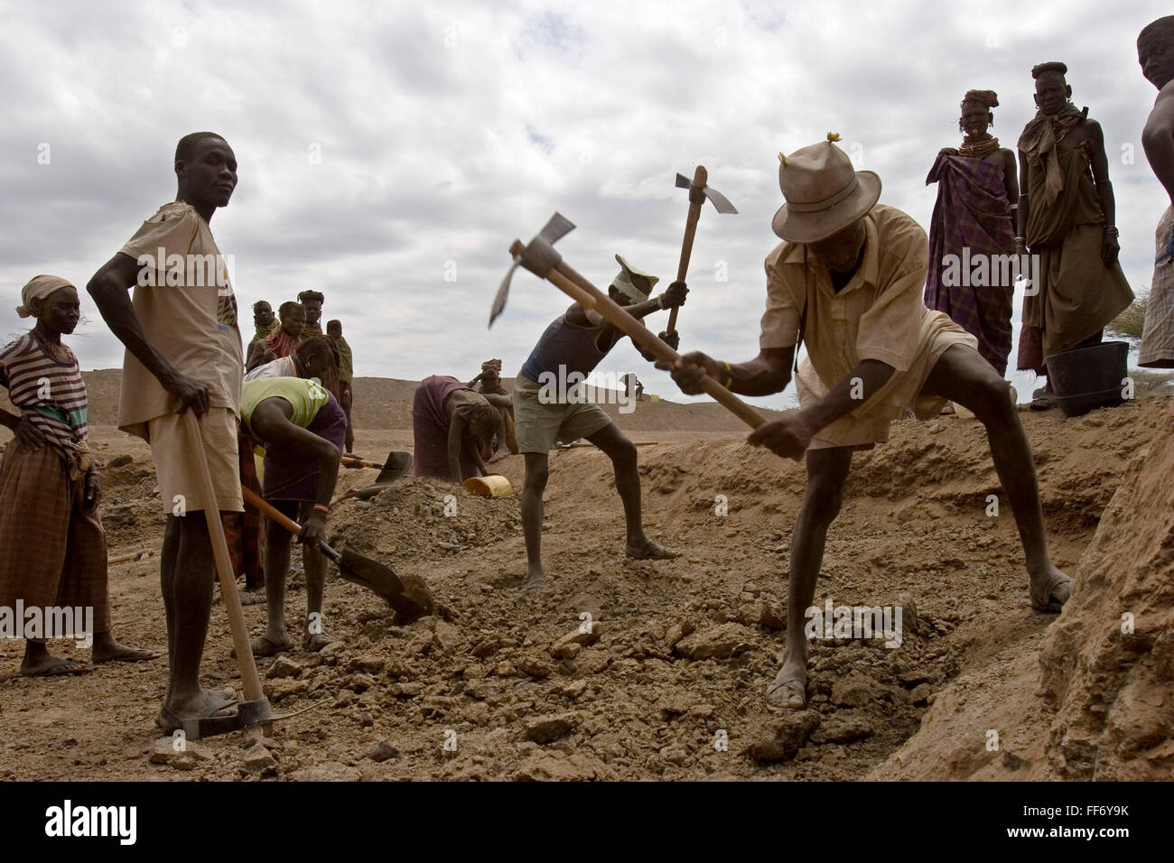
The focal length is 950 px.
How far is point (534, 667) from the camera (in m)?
3.51
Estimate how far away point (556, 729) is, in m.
2.87
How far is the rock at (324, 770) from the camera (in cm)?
257.4
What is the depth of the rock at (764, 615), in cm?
360.4
